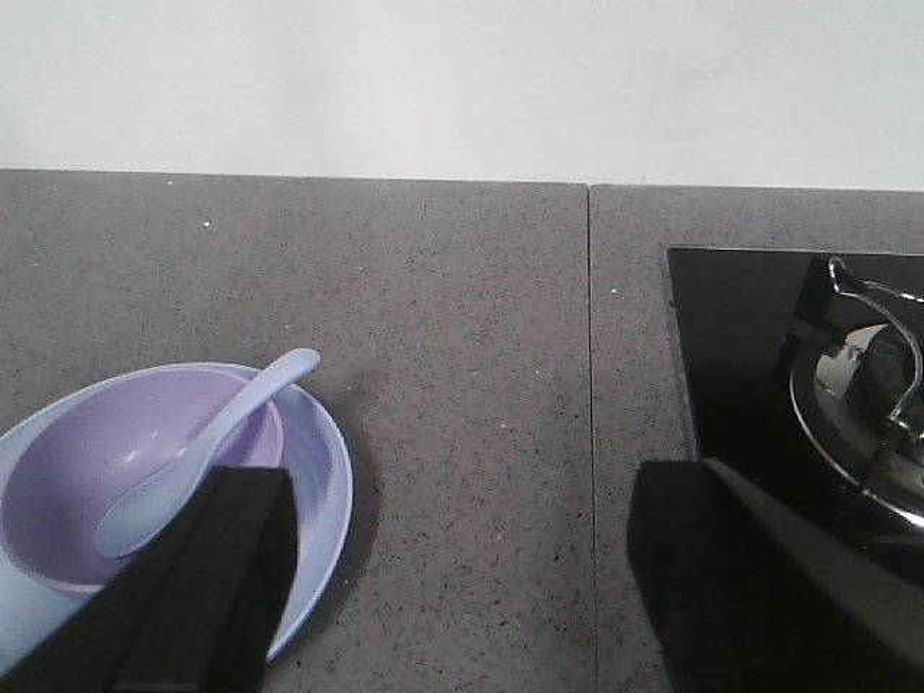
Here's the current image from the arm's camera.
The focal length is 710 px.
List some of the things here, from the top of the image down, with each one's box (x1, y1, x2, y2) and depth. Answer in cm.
1. black gas stove: [629, 248, 924, 692]; 8.3 cm
2. light blue spoon: [94, 348, 321, 557]; 39.8 cm
3. purple bowl: [0, 364, 283, 592]; 37.5 cm
4. blue plate: [0, 364, 352, 676]; 40.9 cm

